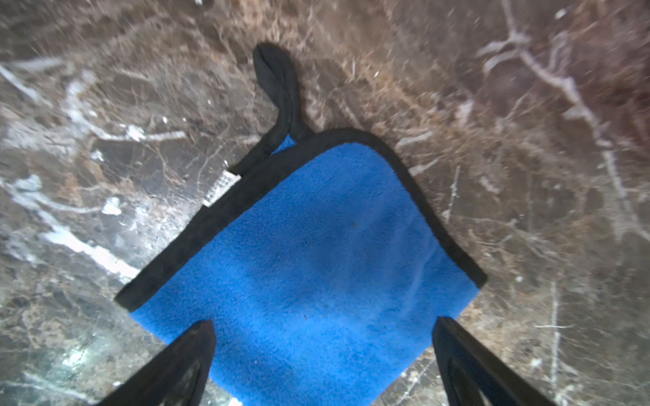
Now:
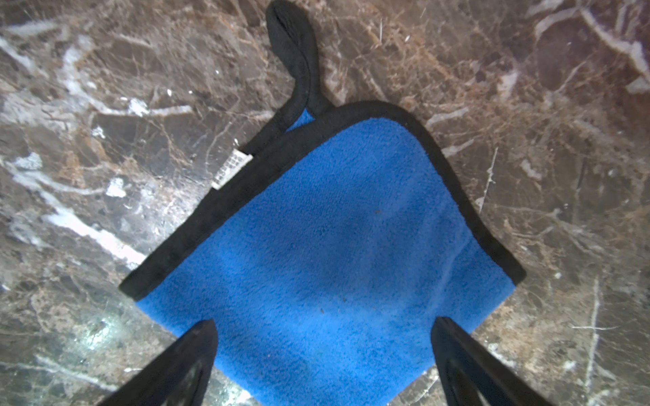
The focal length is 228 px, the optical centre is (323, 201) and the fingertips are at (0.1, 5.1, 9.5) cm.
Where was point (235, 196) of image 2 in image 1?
[224, 212]
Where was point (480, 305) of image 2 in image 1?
[449, 307]
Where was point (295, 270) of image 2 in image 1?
[280, 280]
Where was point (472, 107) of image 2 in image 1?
[435, 131]
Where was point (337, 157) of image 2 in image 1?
[316, 176]
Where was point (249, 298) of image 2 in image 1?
[237, 307]
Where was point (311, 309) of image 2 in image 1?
[295, 316]
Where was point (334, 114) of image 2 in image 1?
[313, 140]
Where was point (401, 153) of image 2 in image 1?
[372, 173]
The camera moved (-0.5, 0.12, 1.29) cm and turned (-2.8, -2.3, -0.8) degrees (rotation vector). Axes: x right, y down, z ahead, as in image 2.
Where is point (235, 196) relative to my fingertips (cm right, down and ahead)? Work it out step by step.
Same point in image 1: (224, 212)
Lens distortion: small
Without the rotation = (224, 212) rotated by (2.8, 2.3, 0.8) degrees = (235, 199)
Shift in y = 199 - 196 = 3 px, too small to triangulate
Depth ≈ 10.9 cm
Right of the camera = (x - centre x) * depth / focal length = (235 - 323) * 10.9 / 228 = -4.2 cm
Down from the camera = (y - centre y) * depth / focal length = (196 - 201) * 10.9 / 228 = -0.2 cm
Offset = (right, down, depth) - fingertips = (-4.2, -0.2, 10.9) - (0.1, 5.1, 9.5) = (-4.3, -5.3, 1.4) cm
Would closing now pinch that exact spot? no
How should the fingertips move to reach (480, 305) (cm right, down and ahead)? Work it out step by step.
Same point in image 1: (449, 307)
Lens distortion: small
Without the rotation = (449, 307) rotated by (2.8, 2.3, 0.8) degrees = (457, 298)
Shift in x = 457 - 480 = -23 px
Pixels from centre = 457 - 323 = 134 px
Depth = (focal length * move right - pixels from centre * move ahead) / shift = (228 * (-0.5) - 134 * 1.29) / (-23) = (-114 - 172.86) / (-23) = -286.86 / (-23) = 12.5 cm
Right of the camera ≈ 8.6 cm
Down from the camera ≈ 5.3 cm
Offset = (right, down, depth) - fingertips = (8.6, 5.3, 12.5) - (0.1, 5.1, 9.5) = (8.5, 0.2, 3.0) cm
Would closing now pinch that exact spot? no
